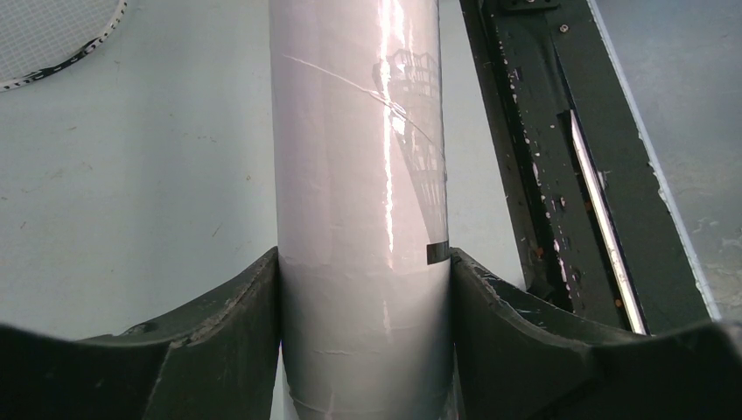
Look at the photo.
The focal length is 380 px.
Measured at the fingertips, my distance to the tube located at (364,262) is 1.7in.
